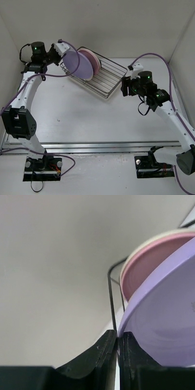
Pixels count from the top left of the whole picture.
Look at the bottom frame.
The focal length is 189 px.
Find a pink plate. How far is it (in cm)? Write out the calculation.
Position in the image: (149, 262)
Edges: (120, 286), (179, 229)
Span in the image = sqrt((179 - 120)^2 + (286 - 229)^2) = 82 px
Physical span: about 13.3 cm
Distance = focal length * physical span / span in the image = 189 * 13.3 / 82 = 30.7 cm
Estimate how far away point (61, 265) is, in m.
0.399
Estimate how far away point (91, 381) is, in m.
0.063
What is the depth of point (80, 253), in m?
0.413
